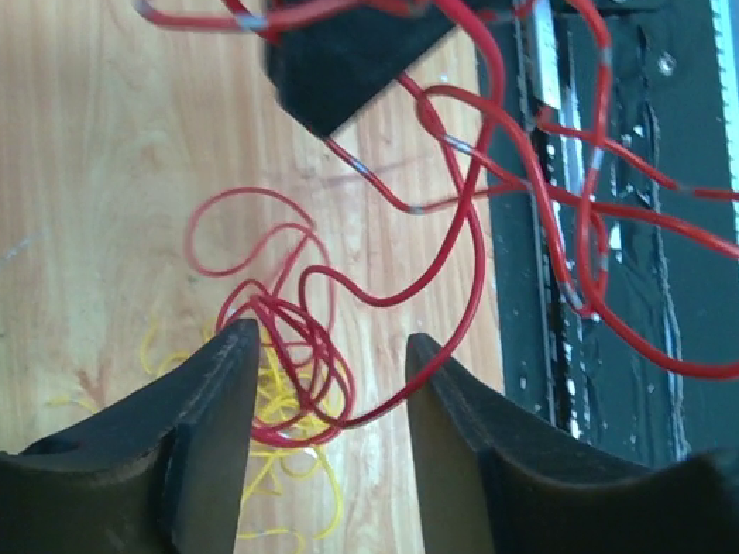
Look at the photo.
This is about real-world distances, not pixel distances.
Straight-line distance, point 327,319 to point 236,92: 12.0 centimetres.
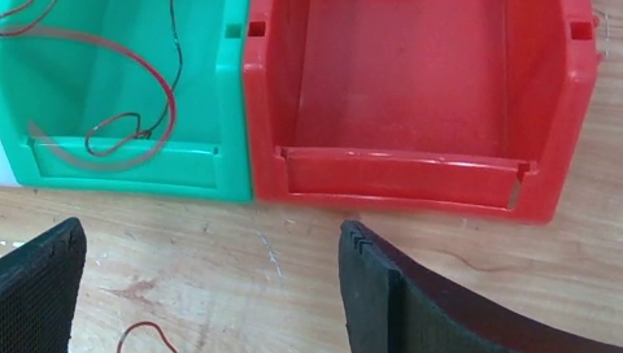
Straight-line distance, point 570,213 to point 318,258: 11.2 centimetres.
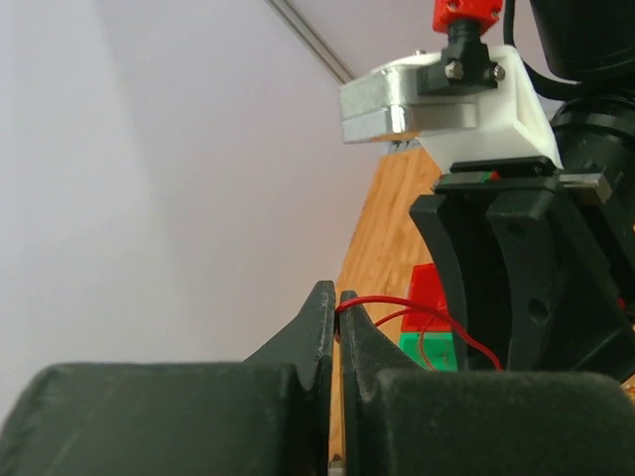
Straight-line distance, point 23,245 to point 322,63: 67.8 centimetres.
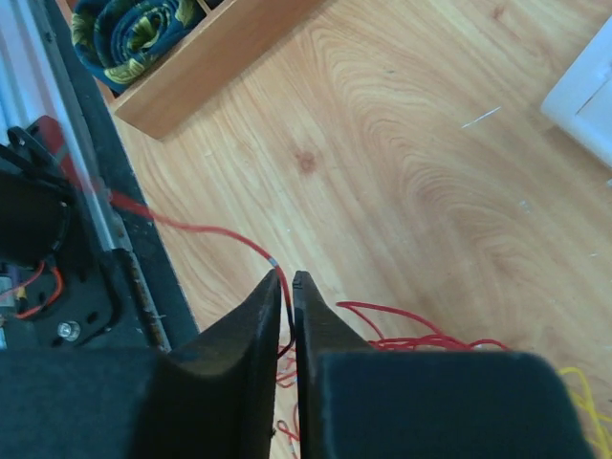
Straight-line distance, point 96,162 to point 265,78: 16.8 centimetres.
